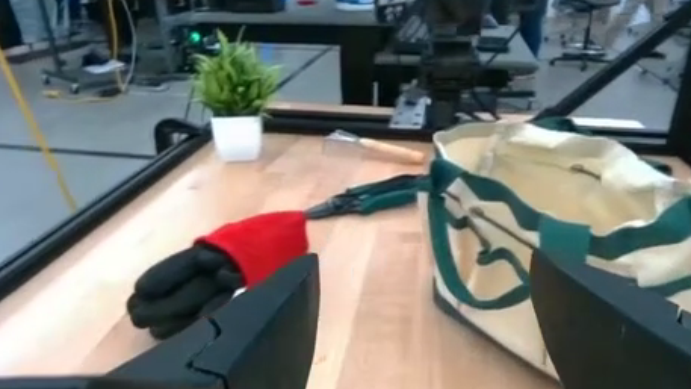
Can you say whether moving the gripper left would take it toward the red glove at pixel (262, 239)? True or false? True.
quick one: does the bag at pixel (531, 186) move right or left to get to the red-black glove at pixel (188, 283)? Left.
The direction from the red-black glove at pixel (188, 283) to the bag at pixel (531, 186) in the image: down or up? Up.
